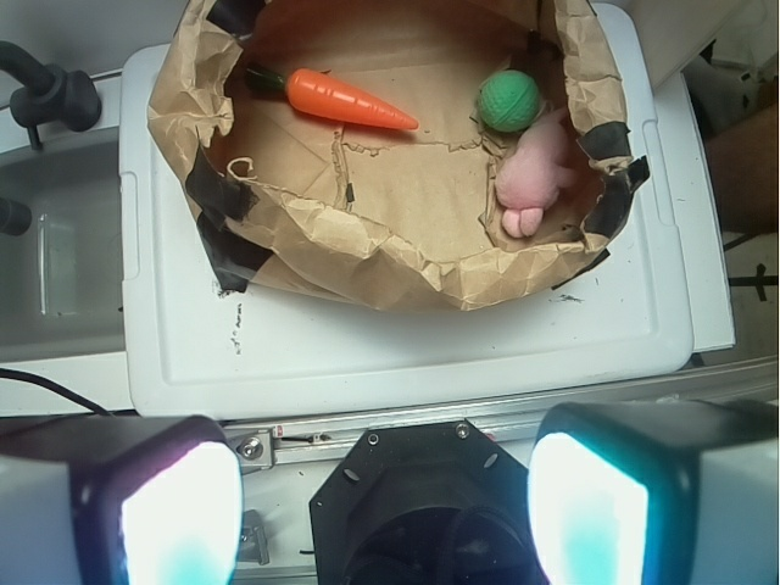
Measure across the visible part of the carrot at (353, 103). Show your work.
Actual span ≈ 12.9 cm
Endpoints: (245, 76), (413, 118)
Apparent span = √((413 - 245)² + (118 - 76)²) = 173 px
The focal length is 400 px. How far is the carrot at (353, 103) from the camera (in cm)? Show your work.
Depth = focal length × actual span / apparent span = 400 × 12.9 / 173 = 29.8 cm
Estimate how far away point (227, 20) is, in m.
0.203
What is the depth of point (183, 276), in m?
0.294
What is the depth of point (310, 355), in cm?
28.9
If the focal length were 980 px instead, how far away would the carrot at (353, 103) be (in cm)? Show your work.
Depth = focal length × actual span / apparent span = 980 × 12.9 / 173 = 73.1 cm
